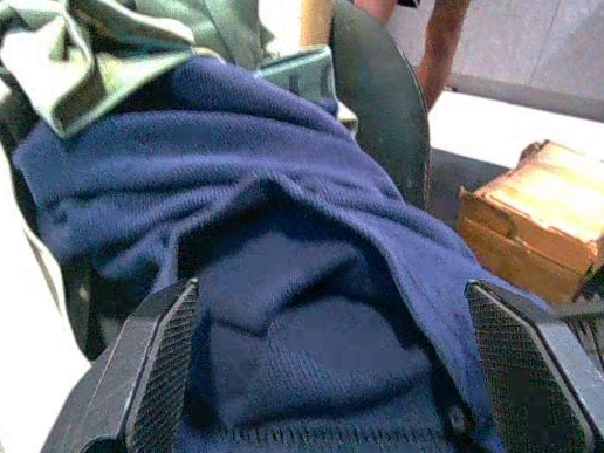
### What's the camera's distance to the spot at pixel [178, 212]? Report lengths in millimeters. Roughly is fine.
Approx. 151 mm.

### Taking depth into account, what's the distance between the spot at pixel [83, 405] and the navy garment near [297, 309]? Report lengths in millimeters. Roughly is fine.
Approx. 69 mm.

### Along the viewing direction, how far away is the navy garment near [297, 309]? Report lengths in millimeters. Roughly is fine.
Approx. 130 mm.

### how far the spot at pixel [46, 208] from the spot at pixel [71, 153]
Report lengths in millimeters. Roughly is fine.
Approx. 22 mm.

### What's nearer the camera in this picture, the spot at pixel [71, 153] or the spot at pixel [255, 393]?
The spot at pixel [255, 393].

